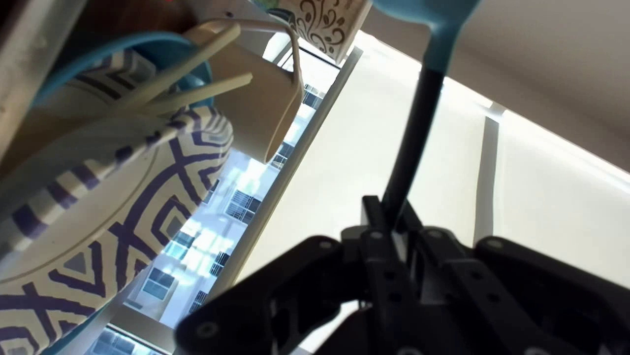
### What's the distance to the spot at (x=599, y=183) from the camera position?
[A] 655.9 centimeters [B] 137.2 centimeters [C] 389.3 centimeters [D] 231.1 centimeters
B

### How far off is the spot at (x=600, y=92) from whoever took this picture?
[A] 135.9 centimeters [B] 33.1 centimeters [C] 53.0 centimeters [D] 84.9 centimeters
A

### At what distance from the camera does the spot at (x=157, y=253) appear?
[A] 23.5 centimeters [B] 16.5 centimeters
A

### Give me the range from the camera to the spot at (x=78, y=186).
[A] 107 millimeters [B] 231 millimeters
A

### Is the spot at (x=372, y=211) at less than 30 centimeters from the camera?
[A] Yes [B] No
A

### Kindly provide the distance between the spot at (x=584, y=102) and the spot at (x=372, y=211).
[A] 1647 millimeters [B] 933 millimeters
A

